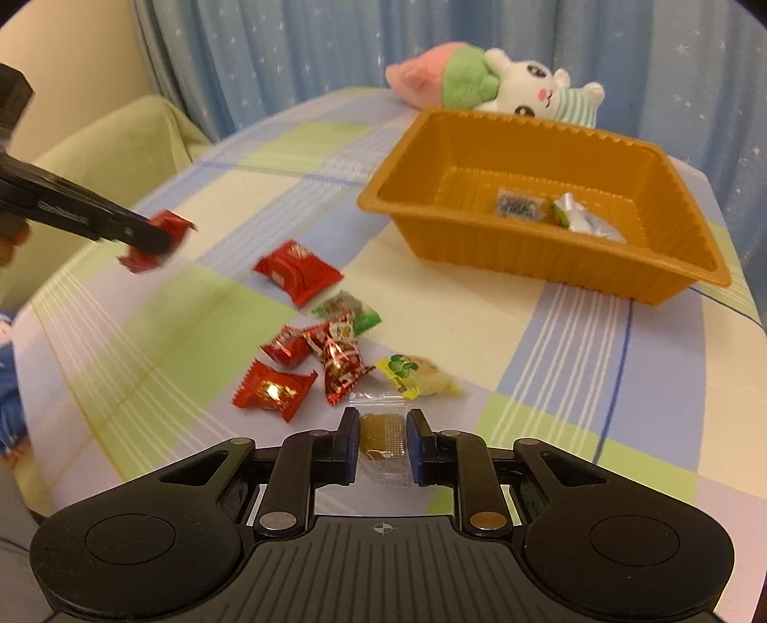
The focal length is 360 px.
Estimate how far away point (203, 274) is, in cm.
30.4
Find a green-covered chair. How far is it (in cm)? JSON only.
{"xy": [120, 144], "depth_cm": 89.6}
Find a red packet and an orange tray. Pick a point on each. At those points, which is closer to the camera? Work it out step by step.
Red packet: pixel (297, 271), depth: about 25.8 cm
Orange tray: pixel (542, 254), depth: about 22.5 cm
Comparison: 22.5 < 25.8
Closer to the camera: orange tray
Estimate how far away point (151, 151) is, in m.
1.012
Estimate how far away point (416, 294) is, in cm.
25.9
